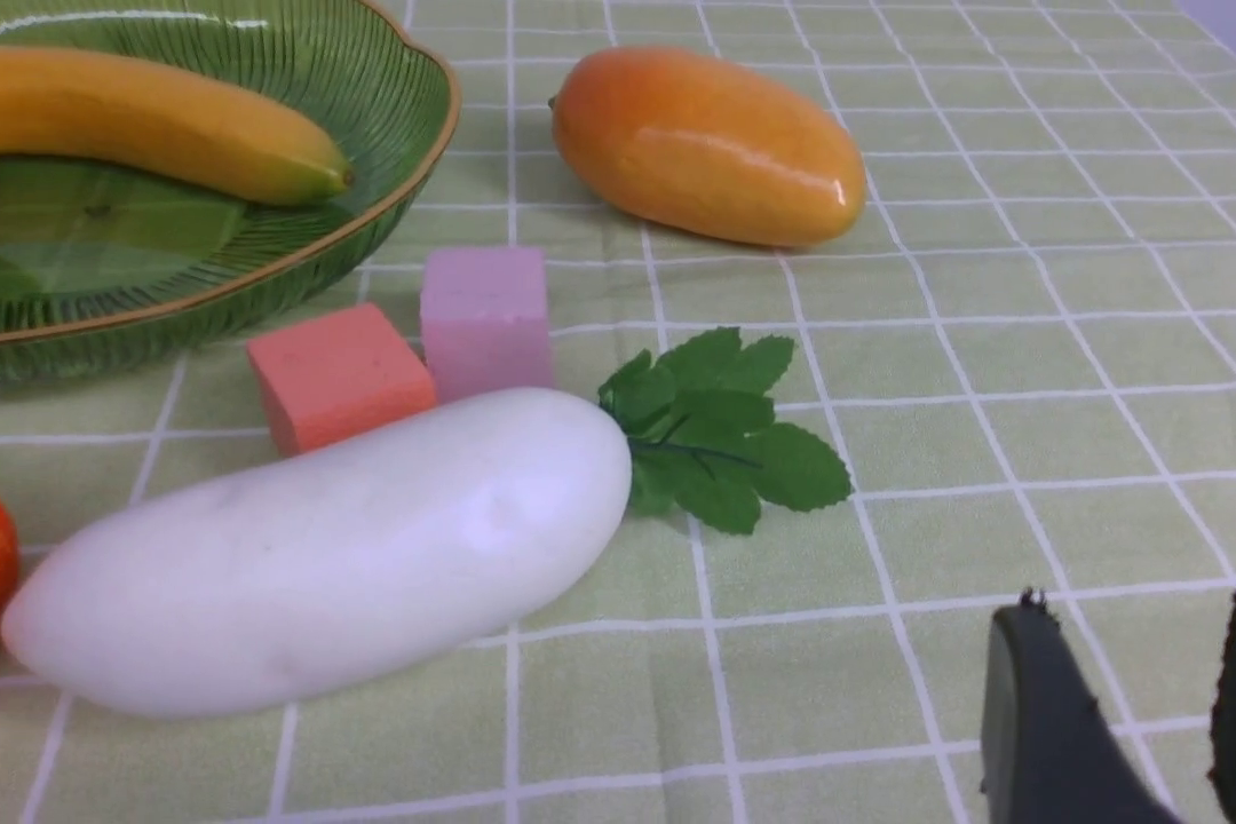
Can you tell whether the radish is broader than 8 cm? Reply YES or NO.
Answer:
NO.
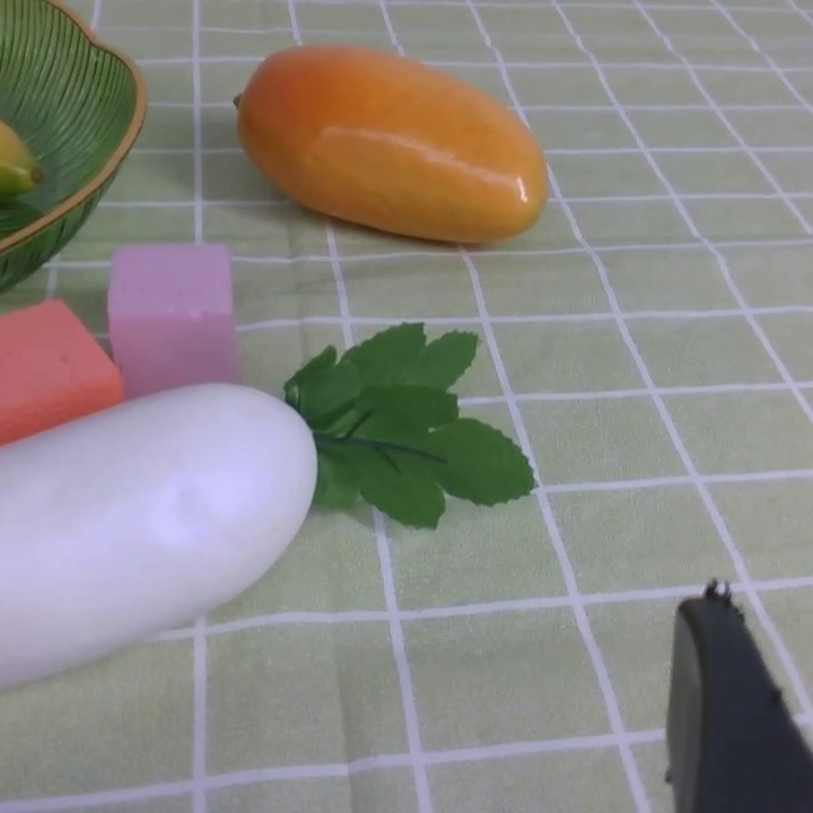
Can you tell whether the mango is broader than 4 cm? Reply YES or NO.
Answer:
YES.
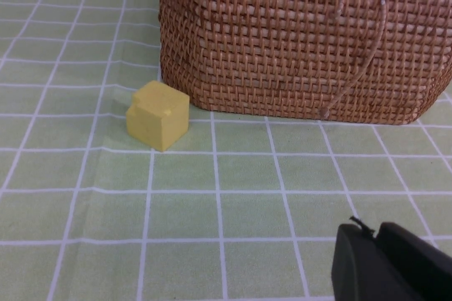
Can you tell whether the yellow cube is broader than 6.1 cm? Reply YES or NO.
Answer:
NO.
